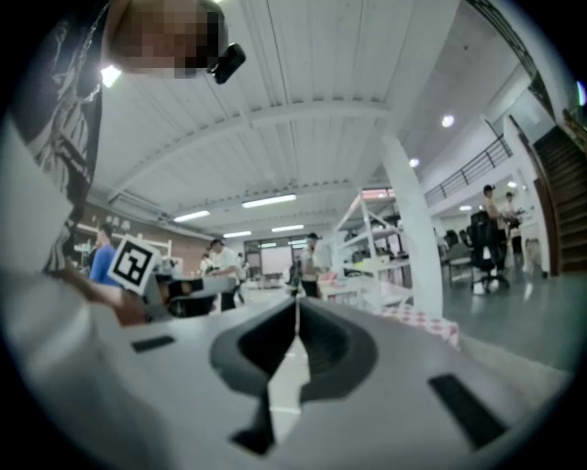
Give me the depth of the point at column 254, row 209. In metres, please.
Depth: 4.081 m.
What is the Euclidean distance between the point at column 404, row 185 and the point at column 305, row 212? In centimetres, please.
About 369.1 cm apart.
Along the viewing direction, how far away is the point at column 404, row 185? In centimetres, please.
129.5 cm, roughly.
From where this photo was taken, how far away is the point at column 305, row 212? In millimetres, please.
Estimated at 4865 mm.
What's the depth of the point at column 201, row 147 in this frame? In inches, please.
Approximately 63.3 in.
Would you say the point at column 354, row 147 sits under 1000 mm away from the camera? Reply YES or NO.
NO
